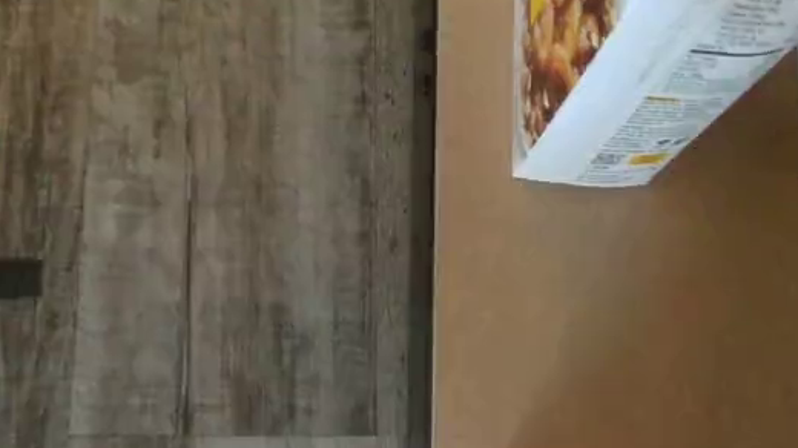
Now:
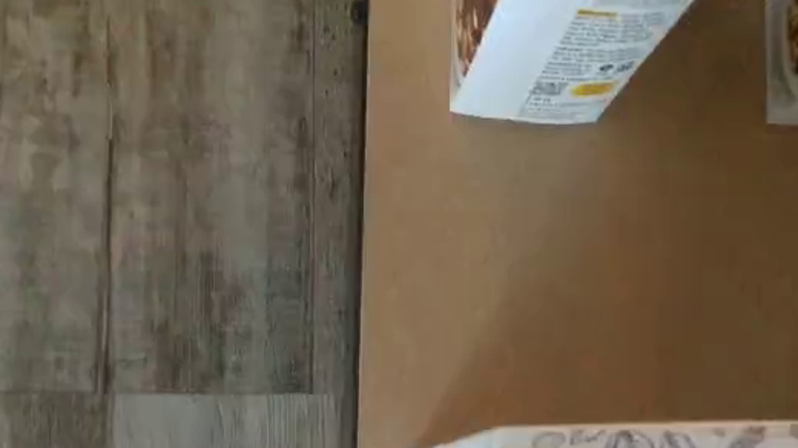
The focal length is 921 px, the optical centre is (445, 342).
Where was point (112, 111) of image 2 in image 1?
[190, 173]
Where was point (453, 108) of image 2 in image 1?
[516, 173]
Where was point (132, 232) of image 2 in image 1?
[209, 285]
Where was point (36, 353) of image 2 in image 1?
[121, 399]
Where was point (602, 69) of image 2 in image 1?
[659, 143]
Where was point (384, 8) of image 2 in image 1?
[450, 82]
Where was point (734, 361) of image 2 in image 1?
[778, 406]
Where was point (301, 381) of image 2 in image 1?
[365, 423]
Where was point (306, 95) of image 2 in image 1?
[368, 157]
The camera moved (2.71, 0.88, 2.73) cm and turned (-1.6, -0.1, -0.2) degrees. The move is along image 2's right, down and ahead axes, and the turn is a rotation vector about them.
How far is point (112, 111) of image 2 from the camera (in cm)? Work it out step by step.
In image 1: (190, 173)
Lens distortion: small
Corrected for the turn = (190, 173) rotated by (1.6, 0.1, 0.2) degrees = (191, 145)
Disparity in x = 191 − 112 = 79 px
Pixels from centre = 191 − 445 = -254 px
Depth = (focal length × move right − pixels from centre × move ahead) / disparity = (921 × 2.71 − (-254) × 2.73) / 79 = (2495.91 − (-693.42)) / 79 = 3189.33 / 79 = 40.4 cm
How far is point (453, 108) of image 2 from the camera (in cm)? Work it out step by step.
In image 1: (516, 173)
Lens distortion: small
Corrected for the turn = (516, 173) rotated by (1.6, 0.1, 0.2) degrees = (519, 146)
Disparity in x = 519 − 453 = 66 px
Pixels from centre = 519 − 445 = 74 px
Depth = (focal length × move right − pixels from centre × move ahead) / disparity = (921 × 2.71 − 74 × 2.73) / 66 = (2495.91 − 202.02) / 66 = 2293.89 / 66 = 34.8 cm
